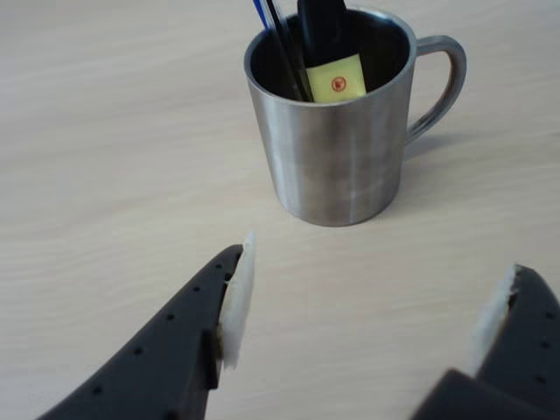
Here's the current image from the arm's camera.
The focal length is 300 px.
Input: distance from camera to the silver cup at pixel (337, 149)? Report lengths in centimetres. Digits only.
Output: 18.2
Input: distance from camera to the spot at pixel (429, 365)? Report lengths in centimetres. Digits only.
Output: 17.9
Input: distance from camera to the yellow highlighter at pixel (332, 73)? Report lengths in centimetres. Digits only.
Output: 18.3
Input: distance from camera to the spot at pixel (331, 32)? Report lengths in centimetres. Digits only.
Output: 17.4
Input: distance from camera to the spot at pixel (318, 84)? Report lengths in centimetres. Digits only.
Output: 18.6
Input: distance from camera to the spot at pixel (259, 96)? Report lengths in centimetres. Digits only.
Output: 17.9
